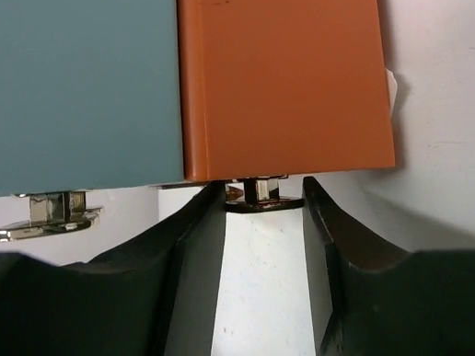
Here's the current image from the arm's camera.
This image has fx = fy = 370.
the orange drawer at [277, 43] lateral offset (cm) = right 0.5
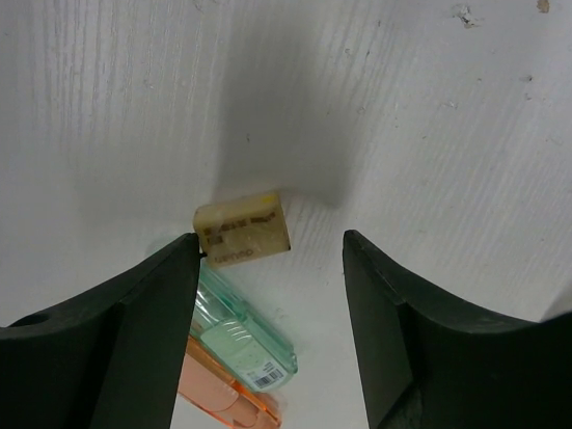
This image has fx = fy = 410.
the orange highlighter at [224, 394] lateral offset (cm) = left 2.3
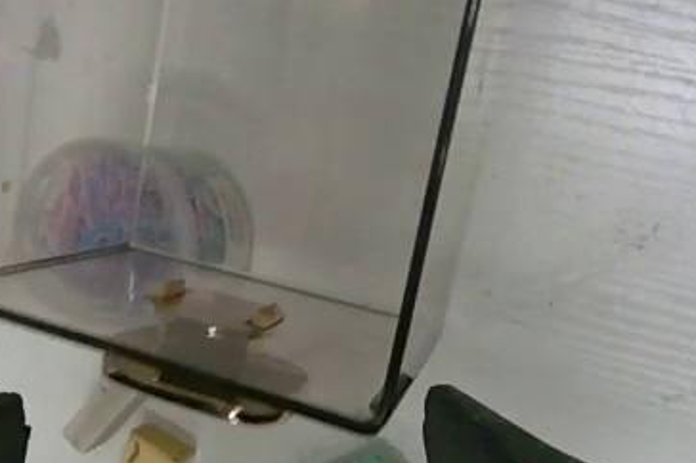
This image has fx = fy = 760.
the tape roll at [132, 205] lateral offset (cm) = left 3.6
